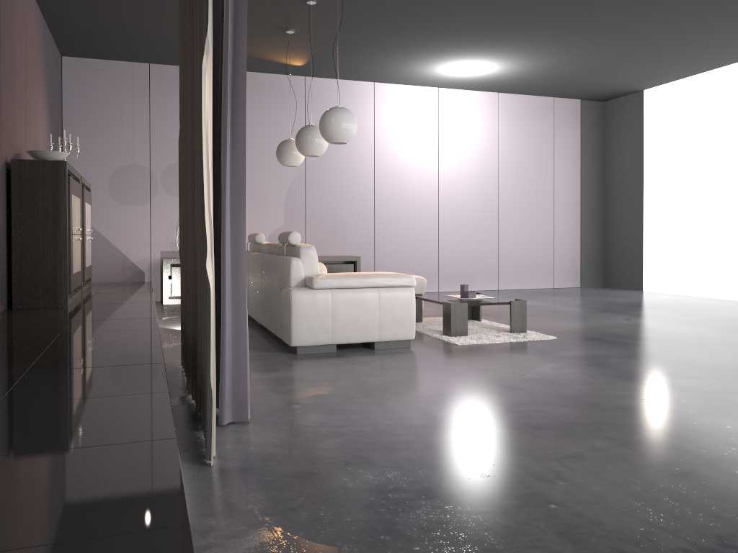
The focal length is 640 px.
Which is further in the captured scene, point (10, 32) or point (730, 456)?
point (10, 32)

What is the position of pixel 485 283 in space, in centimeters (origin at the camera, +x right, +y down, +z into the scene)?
(176, 58, 963)

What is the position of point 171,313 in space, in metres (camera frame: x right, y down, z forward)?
(-2.10, 0.73, 6.81)

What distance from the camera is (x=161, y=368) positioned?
97.7 inches

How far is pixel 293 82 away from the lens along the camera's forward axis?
28.3 feet

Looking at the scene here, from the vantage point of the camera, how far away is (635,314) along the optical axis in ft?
21.9

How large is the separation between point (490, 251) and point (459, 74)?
2.70m

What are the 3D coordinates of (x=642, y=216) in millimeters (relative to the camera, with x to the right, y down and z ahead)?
(4101, -429, 9572)

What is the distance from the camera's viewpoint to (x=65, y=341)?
313cm

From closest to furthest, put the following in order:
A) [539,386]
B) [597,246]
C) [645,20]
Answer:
[539,386], [645,20], [597,246]

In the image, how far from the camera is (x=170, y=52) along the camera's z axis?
24.7ft

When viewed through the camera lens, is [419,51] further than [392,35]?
Yes

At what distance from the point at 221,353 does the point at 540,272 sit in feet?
26.1

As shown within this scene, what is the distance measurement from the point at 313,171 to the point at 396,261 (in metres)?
1.75

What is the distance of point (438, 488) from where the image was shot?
2.05 meters

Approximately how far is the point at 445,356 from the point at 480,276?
5421mm

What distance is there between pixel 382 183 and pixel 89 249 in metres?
4.11

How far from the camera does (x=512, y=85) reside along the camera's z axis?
921cm

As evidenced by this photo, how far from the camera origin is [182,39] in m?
3.61

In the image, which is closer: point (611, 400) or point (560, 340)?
point (611, 400)

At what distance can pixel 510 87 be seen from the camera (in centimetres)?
934

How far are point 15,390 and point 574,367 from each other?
3064 millimetres

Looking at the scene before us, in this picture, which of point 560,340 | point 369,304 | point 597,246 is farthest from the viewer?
point 597,246
